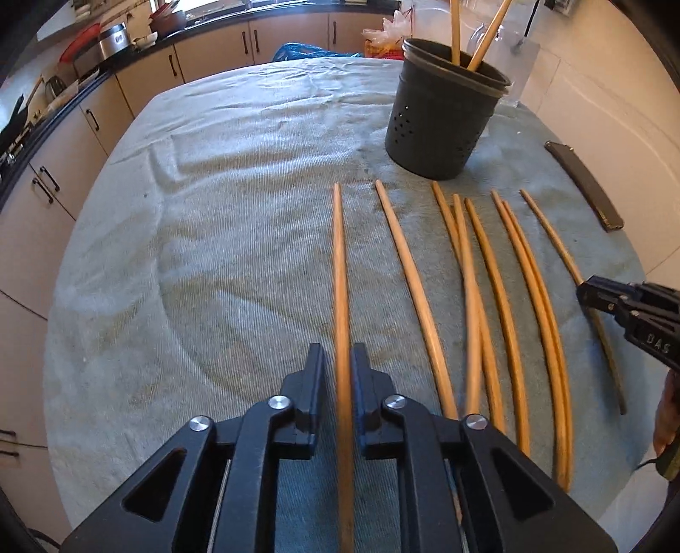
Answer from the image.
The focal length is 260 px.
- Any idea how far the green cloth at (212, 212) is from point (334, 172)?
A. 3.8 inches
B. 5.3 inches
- A.
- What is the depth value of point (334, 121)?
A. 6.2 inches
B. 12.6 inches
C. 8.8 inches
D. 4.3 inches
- C.
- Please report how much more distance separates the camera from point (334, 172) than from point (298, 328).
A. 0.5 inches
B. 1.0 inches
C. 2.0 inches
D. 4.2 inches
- C.
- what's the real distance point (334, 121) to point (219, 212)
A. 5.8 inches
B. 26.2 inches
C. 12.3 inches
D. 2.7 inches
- A.
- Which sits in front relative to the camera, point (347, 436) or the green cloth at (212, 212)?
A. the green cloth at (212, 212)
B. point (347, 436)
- B.
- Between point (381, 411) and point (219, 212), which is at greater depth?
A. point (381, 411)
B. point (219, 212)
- B.
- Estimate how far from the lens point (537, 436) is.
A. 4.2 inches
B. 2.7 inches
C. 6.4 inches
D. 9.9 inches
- A.
